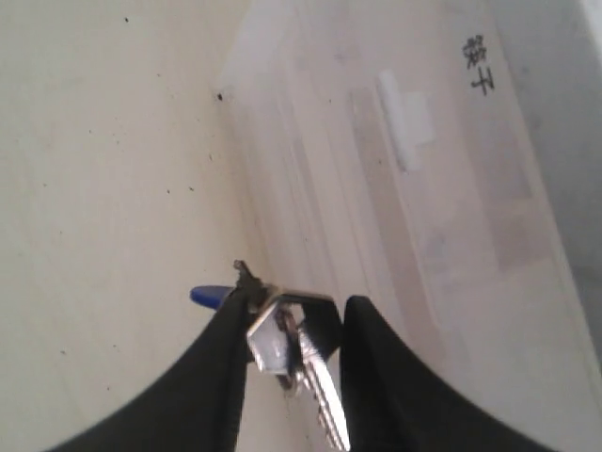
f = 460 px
Q1. nearer the camera? the spot at pixel <23, 86> or the spot at pixel <358, 409>
A1. The spot at pixel <358, 409>.

Q2. What's the depth to the spot at pixel <26, 193>?
A2. Roughly 25.0 cm.

Q3. Please determine whether the spot at pixel <346, 341> is closer to the camera than the spot at pixel <61, 374>. Yes or no?
A3. Yes.

Q4. Check whether the distance from the camera to the spot at pixel <217, 156> exceeds 20 cm. Yes or no?
A4. Yes.

Q5. Estimate depth: the spot at pixel <144, 204>.
A5. Roughly 26.9 cm.

